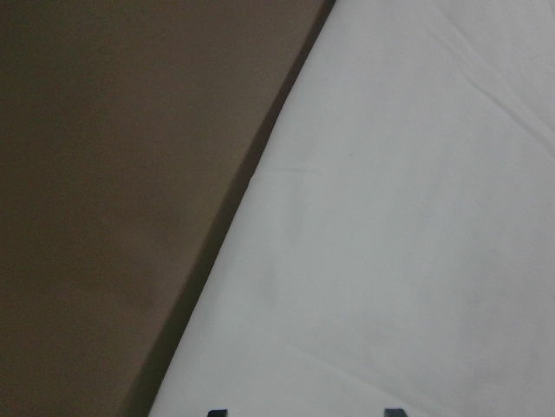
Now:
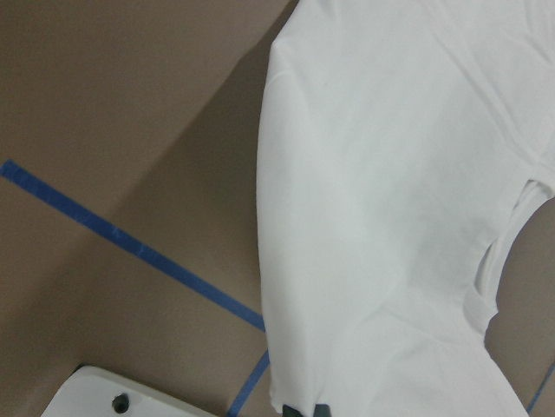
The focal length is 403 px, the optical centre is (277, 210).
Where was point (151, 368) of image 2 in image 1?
out of view
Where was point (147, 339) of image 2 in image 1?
out of view
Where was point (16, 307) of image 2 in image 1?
out of view
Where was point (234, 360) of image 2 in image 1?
out of view
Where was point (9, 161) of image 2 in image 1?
out of view
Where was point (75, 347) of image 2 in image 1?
out of view
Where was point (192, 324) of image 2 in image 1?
out of view
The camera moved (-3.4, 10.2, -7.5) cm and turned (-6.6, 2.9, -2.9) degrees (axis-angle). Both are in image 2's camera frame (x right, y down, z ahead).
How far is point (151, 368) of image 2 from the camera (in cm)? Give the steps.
Same point in image 1: out of view, so can't triangulate
Depth ≈ 28.9 cm
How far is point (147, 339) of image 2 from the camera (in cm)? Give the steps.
Same point in image 1: out of view, so can't triangulate
Depth ≈ 28.6 cm
